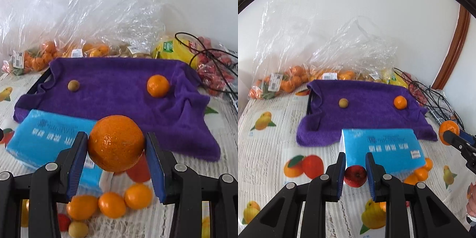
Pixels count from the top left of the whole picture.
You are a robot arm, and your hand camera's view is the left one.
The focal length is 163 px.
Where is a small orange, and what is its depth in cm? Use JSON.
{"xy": [158, 86], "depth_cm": 29.9}
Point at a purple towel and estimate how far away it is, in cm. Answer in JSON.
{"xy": [113, 95], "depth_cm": 33.9}
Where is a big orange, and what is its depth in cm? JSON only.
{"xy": [116, 143], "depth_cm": 10.4}
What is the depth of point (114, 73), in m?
0.400
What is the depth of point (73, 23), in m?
0.396
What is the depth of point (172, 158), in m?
0.084
